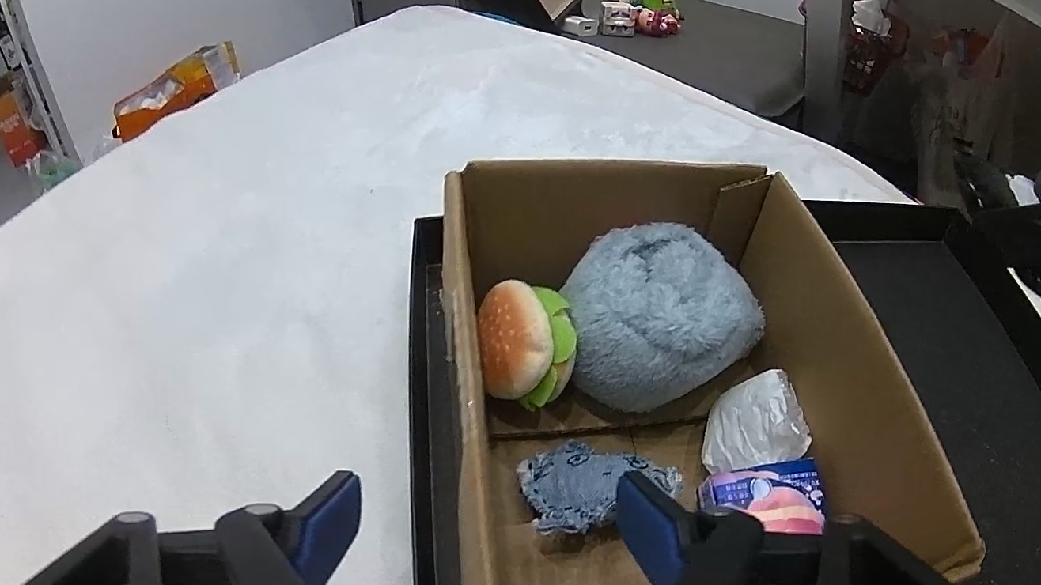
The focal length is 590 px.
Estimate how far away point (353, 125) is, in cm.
48.2
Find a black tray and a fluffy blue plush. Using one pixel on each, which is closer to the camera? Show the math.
Black tray: pixel (921, 287), depth ~ 32.8 cm
Fluffy blue plush: pixel (666, 315), depth ~ 21.8 cm
Compare the depths: 21.8 < 32.8
Answer: fluffy blue plush
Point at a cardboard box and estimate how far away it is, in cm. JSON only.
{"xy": [877, 451], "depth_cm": 17.9}
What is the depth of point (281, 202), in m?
0.41
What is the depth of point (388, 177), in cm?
42.3
